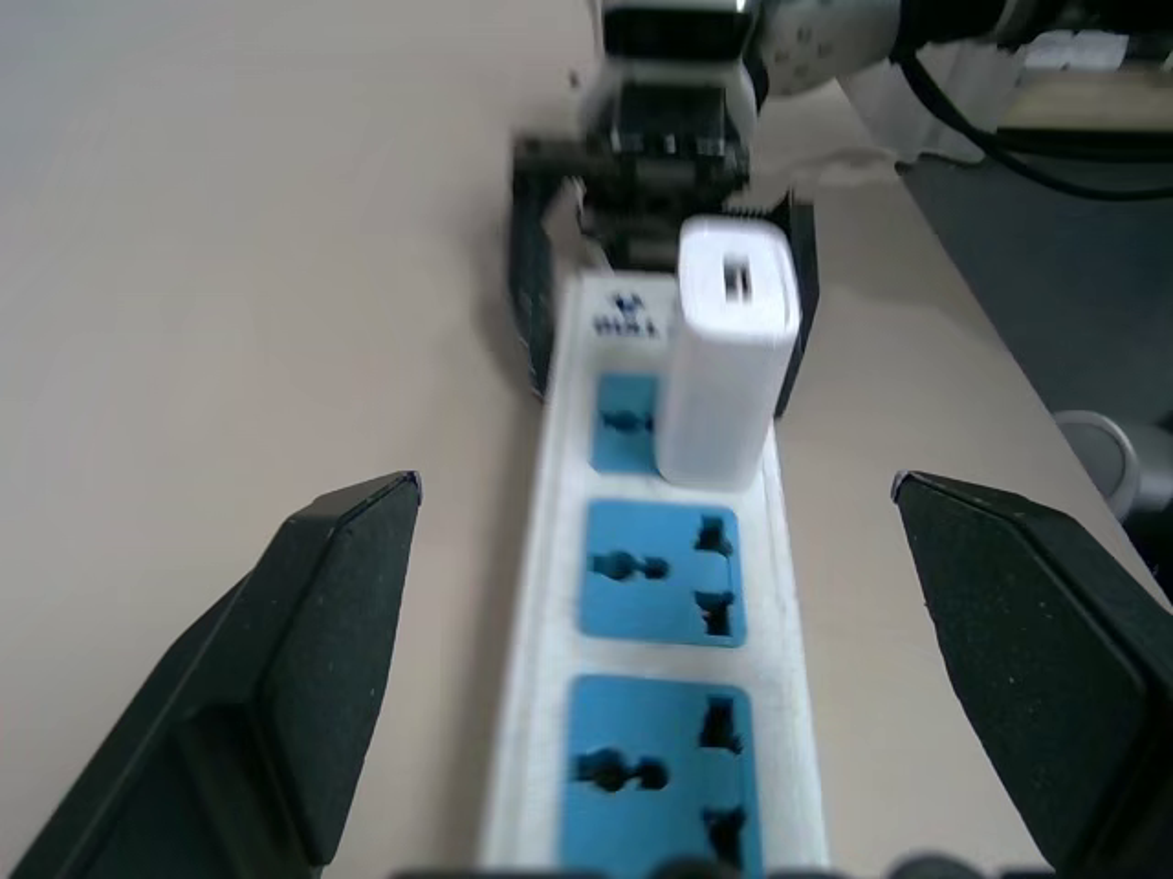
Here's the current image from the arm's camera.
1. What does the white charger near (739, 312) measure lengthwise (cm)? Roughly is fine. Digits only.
6
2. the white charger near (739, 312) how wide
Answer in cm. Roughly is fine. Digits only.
2
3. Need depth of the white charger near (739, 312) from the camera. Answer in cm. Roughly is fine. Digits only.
14
